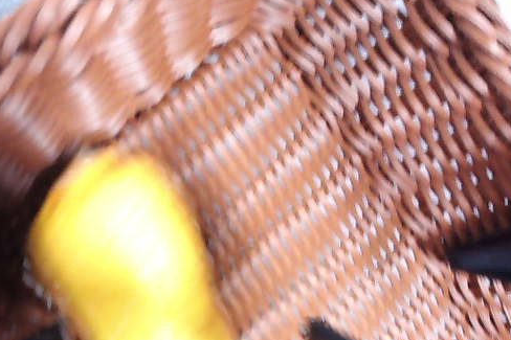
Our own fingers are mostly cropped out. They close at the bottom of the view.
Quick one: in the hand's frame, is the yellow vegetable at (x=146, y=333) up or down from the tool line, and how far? down by 4.1 centimetres
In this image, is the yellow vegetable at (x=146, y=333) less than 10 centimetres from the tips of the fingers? yes
